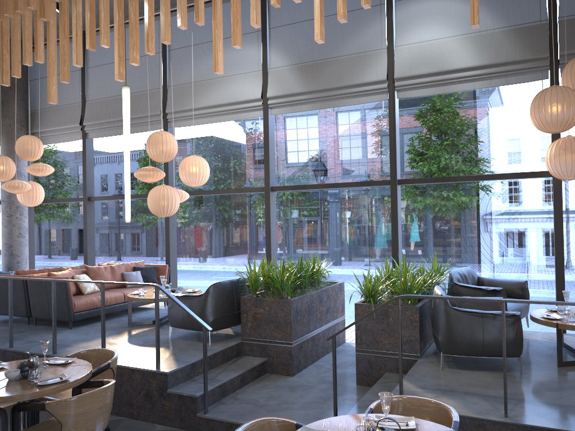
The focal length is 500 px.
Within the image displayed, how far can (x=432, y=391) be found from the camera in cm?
419

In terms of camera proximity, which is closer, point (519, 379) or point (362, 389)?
point (519, 379)

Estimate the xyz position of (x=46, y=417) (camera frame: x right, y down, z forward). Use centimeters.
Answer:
(-252, 211, 519)

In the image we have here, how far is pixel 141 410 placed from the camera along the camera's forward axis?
5.06 meters

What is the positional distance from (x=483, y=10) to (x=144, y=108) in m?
5.88

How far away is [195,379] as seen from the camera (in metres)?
5.21

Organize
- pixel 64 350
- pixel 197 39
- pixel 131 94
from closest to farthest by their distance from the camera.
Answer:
pixel 64 350, pixel 197 39, pixel 131 94

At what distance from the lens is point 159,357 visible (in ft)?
16.5

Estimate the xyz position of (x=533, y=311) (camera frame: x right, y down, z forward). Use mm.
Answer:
(2658, 1042, 5388)

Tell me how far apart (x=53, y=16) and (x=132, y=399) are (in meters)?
4.81

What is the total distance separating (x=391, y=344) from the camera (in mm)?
5313

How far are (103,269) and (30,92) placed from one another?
4910 millimetres

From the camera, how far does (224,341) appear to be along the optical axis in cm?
612

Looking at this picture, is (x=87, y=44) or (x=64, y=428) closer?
(x=64, y=428)

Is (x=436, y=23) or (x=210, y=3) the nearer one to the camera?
(x=436, y=23)

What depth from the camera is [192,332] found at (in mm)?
6666

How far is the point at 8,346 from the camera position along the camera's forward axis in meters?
6.09

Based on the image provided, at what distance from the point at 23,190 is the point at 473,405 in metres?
8.05

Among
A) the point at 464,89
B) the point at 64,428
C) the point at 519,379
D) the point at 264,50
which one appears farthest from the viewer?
the point at 264,50

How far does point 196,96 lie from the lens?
8.68 m

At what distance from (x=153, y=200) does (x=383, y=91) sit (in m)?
3.68

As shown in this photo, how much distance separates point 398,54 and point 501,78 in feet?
4.74

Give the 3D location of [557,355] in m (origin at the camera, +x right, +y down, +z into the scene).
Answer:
(2.60, 1.35, 4.79)
